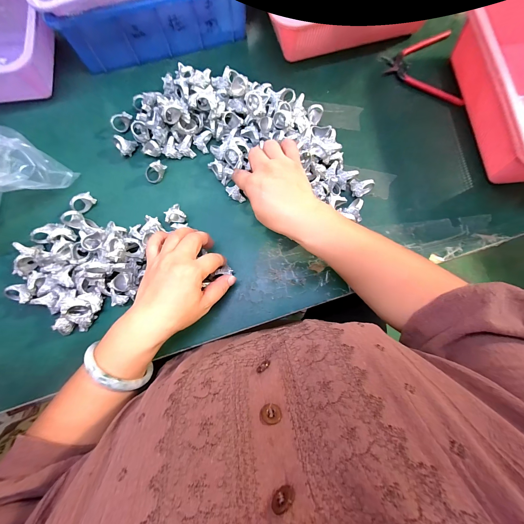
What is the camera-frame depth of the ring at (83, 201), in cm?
34.9
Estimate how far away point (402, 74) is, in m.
0.40
